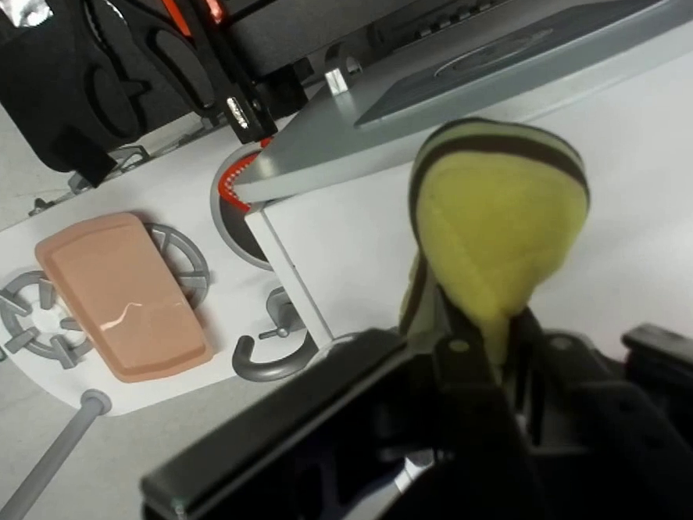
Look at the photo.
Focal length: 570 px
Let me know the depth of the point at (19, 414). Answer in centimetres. 143.1 centimetres from the camera.
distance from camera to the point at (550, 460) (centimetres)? It's about 9.2 centimetres away.
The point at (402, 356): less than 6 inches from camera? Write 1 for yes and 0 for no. 1
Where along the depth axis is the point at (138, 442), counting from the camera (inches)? It's roughly 56.6 inches from the lens.
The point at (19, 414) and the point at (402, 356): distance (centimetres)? That's roughly 157.3 centimetres.
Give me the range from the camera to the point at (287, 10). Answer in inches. The depth is 13.8 inches.
